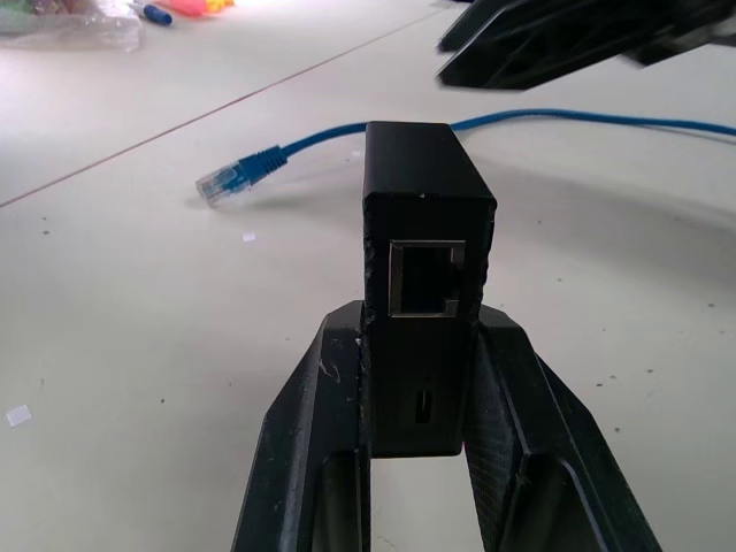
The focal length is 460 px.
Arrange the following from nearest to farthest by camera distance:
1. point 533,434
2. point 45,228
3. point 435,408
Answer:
point 533,434 → point 435,408 → point 45,228

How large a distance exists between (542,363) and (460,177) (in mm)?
34

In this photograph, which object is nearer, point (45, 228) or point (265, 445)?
point (265, 445)

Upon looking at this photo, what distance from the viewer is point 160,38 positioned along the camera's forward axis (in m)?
0.448

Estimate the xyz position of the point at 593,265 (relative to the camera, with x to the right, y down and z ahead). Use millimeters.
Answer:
(109, -6, 217)

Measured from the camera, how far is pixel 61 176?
25.7 centimetres

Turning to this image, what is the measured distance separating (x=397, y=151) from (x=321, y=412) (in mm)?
50

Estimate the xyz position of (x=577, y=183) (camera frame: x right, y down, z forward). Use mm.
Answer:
(125, -56, 267)

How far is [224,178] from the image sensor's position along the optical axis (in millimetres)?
239

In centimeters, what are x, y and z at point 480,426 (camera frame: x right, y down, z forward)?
(1.9, 2.5, 7.5)

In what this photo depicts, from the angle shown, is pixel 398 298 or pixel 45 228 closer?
pixel 398 298

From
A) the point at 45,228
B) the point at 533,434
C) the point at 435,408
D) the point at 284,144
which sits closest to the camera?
the point at 533,434

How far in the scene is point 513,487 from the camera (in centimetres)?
6.1

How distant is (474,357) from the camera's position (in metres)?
0.080

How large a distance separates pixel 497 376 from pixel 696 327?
0.568ft

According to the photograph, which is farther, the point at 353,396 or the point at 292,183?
the point at 292,183

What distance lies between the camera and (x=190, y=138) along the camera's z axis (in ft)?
0.970

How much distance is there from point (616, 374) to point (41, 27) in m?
0.532

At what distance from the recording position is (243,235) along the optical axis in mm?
223

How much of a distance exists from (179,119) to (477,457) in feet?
1.042

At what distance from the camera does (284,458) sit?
61 millimetres

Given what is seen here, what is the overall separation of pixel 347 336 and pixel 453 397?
0.075 feet

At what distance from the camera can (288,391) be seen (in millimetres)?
71
